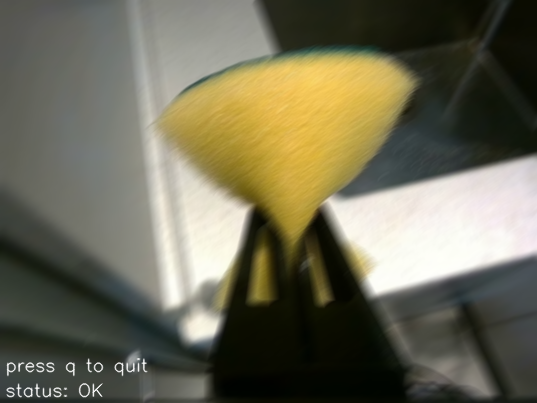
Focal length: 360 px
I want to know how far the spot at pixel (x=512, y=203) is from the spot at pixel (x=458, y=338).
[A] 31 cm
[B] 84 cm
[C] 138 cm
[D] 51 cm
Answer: B
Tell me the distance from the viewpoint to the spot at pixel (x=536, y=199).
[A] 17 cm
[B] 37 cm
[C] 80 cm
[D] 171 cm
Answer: B
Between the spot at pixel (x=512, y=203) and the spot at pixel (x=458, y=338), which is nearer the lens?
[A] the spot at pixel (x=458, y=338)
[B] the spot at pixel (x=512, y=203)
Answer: B
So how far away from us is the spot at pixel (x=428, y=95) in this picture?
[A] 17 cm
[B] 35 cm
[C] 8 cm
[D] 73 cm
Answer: D
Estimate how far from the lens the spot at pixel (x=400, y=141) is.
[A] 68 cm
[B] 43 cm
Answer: A
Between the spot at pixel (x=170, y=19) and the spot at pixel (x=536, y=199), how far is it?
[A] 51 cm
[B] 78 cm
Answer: A
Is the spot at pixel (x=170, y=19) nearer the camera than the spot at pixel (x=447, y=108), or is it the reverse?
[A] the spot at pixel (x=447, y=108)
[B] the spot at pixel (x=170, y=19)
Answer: B
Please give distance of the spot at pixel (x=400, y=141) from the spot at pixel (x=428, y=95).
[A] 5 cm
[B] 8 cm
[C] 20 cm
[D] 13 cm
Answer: D
